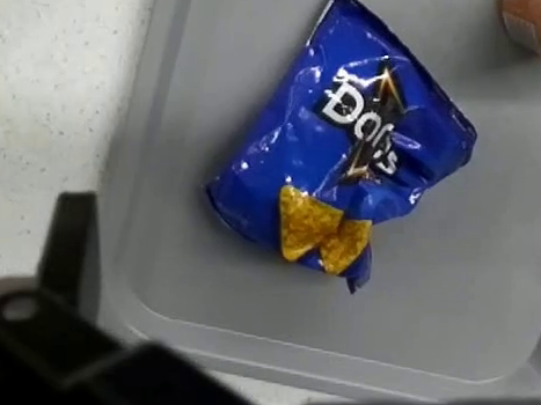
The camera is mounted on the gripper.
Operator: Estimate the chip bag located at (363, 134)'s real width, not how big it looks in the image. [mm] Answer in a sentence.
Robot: The width of the chip bag located at (363, 134) is 96 mm.
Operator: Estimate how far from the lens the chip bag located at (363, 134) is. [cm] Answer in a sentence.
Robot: The chip bag located at (363, 134) lies at roughly 44.3 cm from the camera.
